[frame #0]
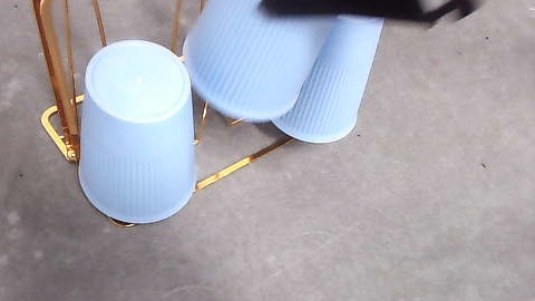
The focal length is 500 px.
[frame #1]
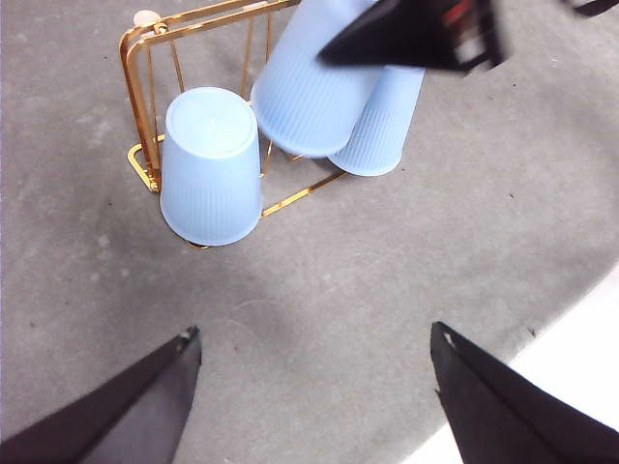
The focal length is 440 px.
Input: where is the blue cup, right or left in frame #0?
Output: left
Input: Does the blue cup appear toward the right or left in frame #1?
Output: left
